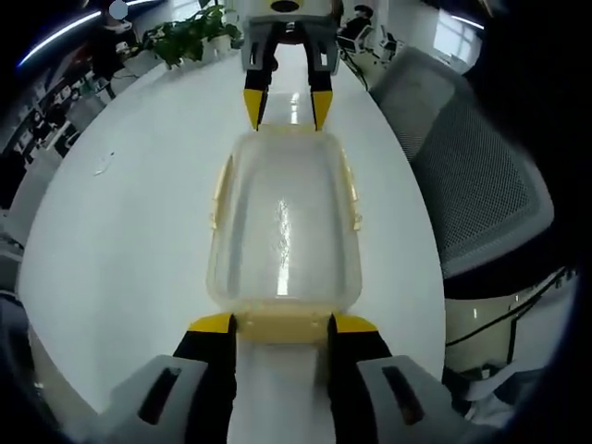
Quick one: depth of the yellow end latch seen at (x=282, y=326) in cm? Just the number.
10.8

The yellow end latch seen at (x=282, y=326) and the spot at pixel (x=386, y=235): distance in cm? Just the number.
14.3

Give me the range from the camera to the spot at pixel (x=331, y=279). Use cm. Just the number.
16.3

Find the depth of the spot at pixel (x=324, y=69). Use cm. Just the number.
15.0

Quick one: depth of the spot at pixel (x=388, y=284) in cm? Just the number.
16.7

